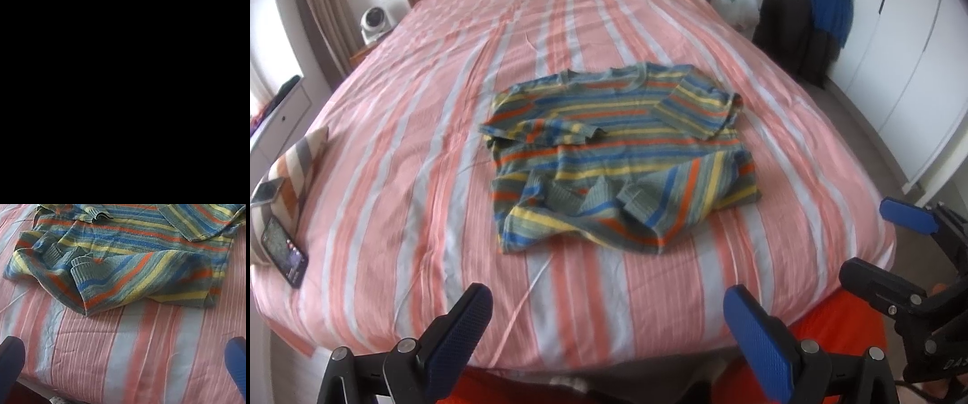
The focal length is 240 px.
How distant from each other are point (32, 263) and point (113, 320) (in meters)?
0.144

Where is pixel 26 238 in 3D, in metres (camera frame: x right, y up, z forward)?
(-0.174, 0.113, 0.388)

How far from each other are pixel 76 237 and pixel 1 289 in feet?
0.526

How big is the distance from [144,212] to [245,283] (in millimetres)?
221

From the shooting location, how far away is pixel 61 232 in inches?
16.01

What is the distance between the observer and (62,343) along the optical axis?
1.053 feet

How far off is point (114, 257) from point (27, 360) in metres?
0.207

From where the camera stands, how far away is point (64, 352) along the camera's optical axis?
0.318 metres

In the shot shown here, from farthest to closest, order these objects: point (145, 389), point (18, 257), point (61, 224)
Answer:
point (61, 224) → point (18, 257) → point (145, 389)

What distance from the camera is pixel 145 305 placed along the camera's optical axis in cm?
31.6

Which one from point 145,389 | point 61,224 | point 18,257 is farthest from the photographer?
point 61,224

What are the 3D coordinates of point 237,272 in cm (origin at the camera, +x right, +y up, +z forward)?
(17.1, 4.3, 32.2)

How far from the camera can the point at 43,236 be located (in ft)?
1.281

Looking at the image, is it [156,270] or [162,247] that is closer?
[156,270]

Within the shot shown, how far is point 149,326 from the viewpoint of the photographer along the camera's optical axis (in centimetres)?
30.3

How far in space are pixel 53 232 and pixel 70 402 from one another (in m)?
0.559

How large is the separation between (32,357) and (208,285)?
26.9 centimetres

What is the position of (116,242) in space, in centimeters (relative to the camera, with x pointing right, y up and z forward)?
(-1.1, 9.9, 37.2)

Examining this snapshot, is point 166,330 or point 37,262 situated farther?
point 37,262

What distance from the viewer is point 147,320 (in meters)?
0.307

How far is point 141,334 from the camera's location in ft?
0.984

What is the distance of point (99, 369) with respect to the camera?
302mm

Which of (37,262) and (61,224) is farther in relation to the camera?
(61,224)
